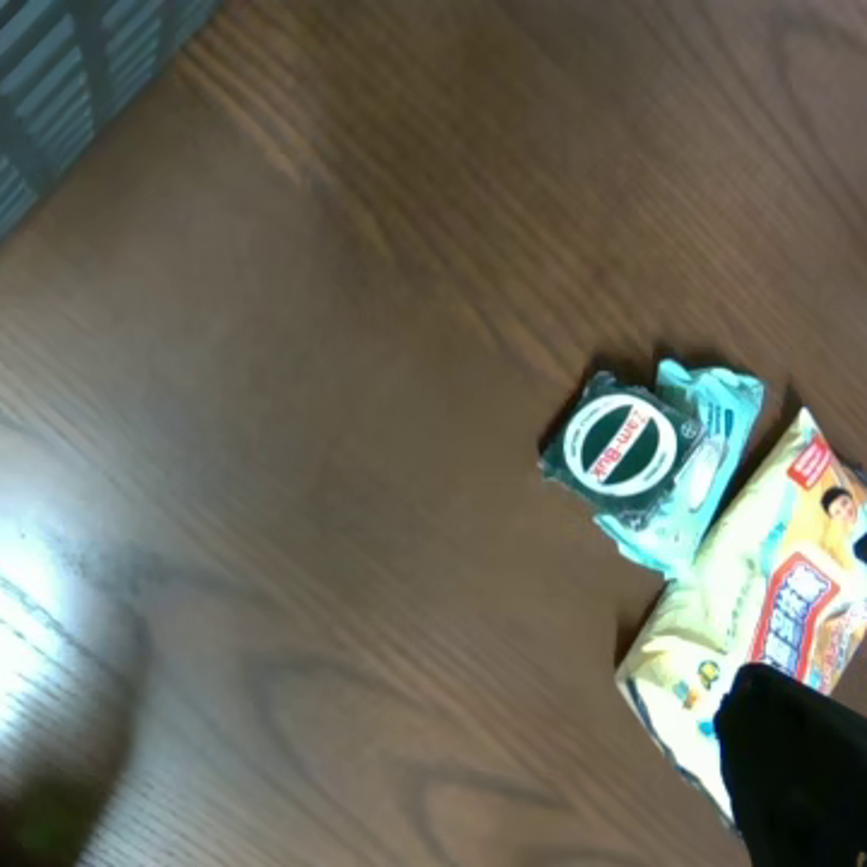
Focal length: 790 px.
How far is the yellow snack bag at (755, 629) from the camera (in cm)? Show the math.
Physical span ≈ 18.5 cm
Opposite edges: (665, 748), (864, 487)
Span in the image = √((864 − 665)² + (748 − 487)²) = 328 px
Depth = focal length × physical span ÷ span in the image = 790 × 18.5 ÷ 328 = 44.6 cm
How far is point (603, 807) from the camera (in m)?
0.469
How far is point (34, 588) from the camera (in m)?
0.401
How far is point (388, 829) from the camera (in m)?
0.447
